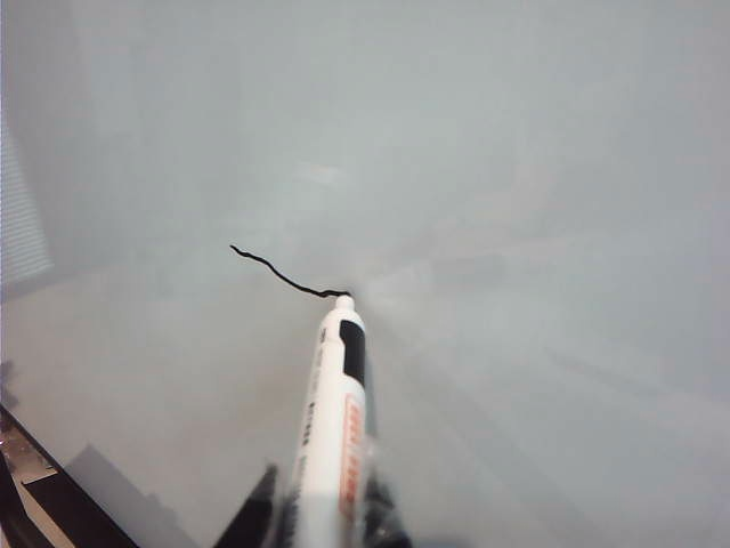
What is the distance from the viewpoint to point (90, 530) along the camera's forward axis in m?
0.520

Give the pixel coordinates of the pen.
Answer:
[337,422]
